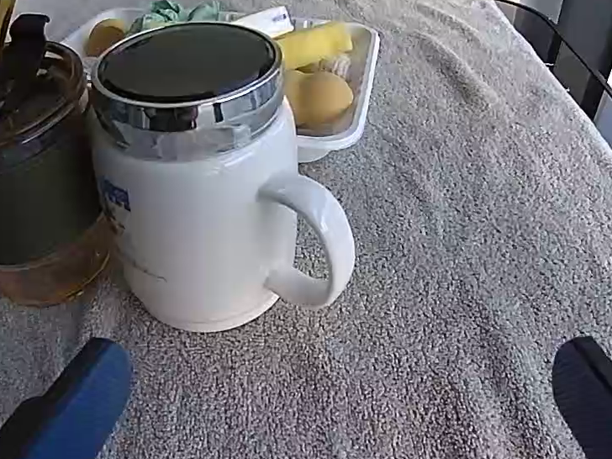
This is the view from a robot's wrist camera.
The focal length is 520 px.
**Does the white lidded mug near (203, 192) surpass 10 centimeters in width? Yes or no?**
no

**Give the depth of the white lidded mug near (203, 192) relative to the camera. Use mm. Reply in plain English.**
The white lidded mug near (203, 192) is at a depth of 179 millimeters.

